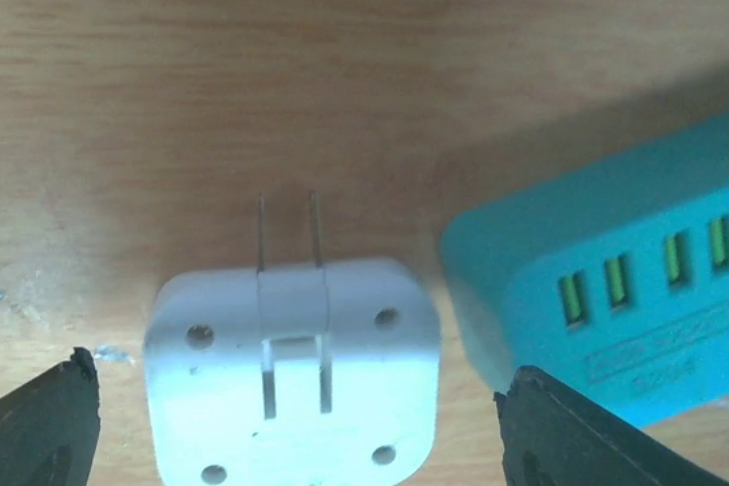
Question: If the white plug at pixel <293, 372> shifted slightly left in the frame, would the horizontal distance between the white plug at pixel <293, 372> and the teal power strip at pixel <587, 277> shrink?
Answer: no

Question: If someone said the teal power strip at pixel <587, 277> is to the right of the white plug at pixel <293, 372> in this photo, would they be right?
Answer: yes

